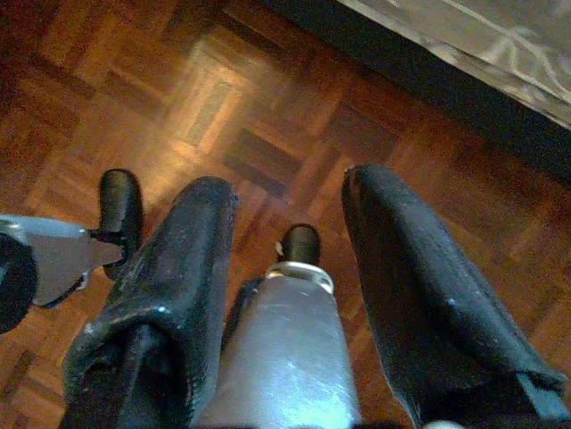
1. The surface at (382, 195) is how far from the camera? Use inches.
Approx. 3.0 in.
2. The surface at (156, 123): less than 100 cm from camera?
Yes.
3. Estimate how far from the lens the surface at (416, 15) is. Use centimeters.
Approx. 39.0 cm.
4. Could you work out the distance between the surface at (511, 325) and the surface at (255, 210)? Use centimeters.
Approx. 61.4 cm.
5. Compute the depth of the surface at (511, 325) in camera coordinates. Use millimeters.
Approx. 57 mm.
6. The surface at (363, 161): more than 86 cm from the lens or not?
No.
